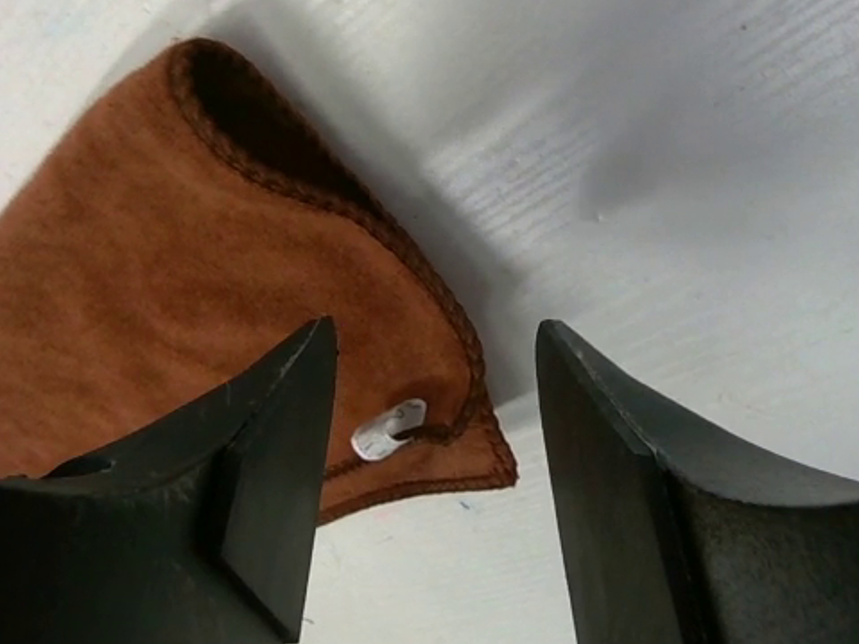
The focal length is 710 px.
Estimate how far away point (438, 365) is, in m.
0.190
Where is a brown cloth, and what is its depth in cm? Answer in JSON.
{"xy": [189, 226], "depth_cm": 18.8}
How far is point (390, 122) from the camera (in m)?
0.166
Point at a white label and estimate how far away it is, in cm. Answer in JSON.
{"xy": [373, 442], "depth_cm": 19.8}
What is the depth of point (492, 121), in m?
0.159
